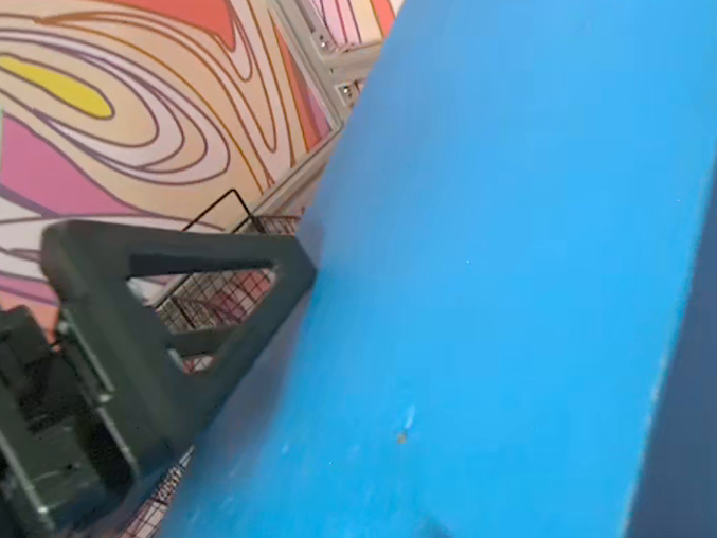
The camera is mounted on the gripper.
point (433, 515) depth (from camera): 4.4 inches
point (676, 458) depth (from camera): 2.9 inches
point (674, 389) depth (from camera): 2.9 inches
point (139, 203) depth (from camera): 30.9 inches
